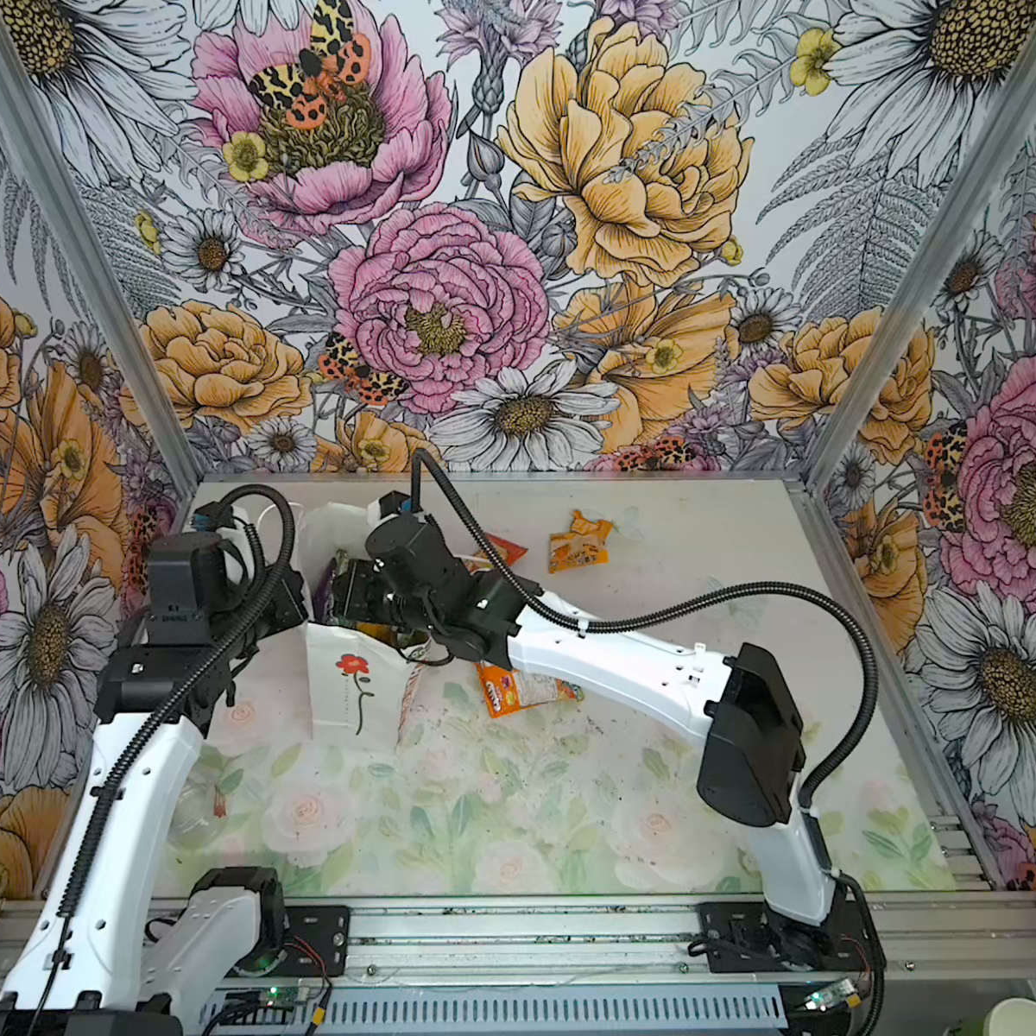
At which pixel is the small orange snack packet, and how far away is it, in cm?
(585, 546), 109.4 cm
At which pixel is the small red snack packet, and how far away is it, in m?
(508, 553), 1.082 m
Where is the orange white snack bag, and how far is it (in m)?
(504, 689), 0.917 m
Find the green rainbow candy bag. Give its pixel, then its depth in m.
(358, 603), 0.695 m
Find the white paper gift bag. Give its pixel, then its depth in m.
(353, 687), 0.789 m
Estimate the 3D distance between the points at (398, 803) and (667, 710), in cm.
46.9
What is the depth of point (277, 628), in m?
0.665
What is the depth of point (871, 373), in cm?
108.2
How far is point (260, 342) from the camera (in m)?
1.040
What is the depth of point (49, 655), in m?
0.859
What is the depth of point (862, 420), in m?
1.144
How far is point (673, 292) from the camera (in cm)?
99.2
